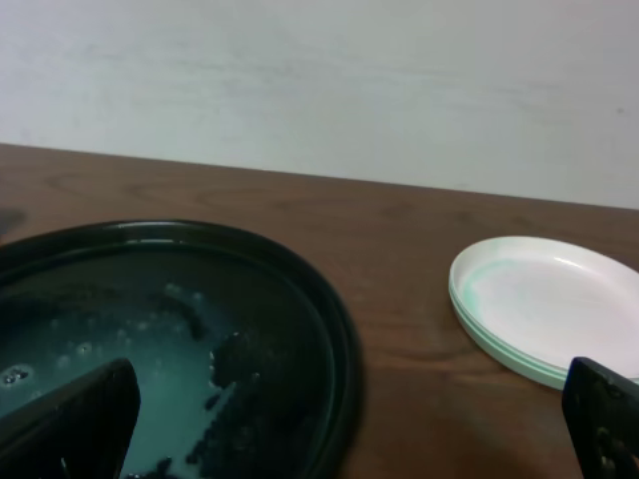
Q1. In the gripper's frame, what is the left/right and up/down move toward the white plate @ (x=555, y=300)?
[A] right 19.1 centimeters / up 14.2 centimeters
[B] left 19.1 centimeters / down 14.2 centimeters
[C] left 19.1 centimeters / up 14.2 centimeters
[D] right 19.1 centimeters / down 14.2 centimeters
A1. D

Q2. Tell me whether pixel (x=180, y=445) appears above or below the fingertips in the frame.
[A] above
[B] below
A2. B

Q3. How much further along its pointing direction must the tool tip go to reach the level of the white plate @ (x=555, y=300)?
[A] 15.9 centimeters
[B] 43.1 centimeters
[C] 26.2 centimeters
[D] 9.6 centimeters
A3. C

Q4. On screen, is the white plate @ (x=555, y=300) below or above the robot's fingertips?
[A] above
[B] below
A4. A

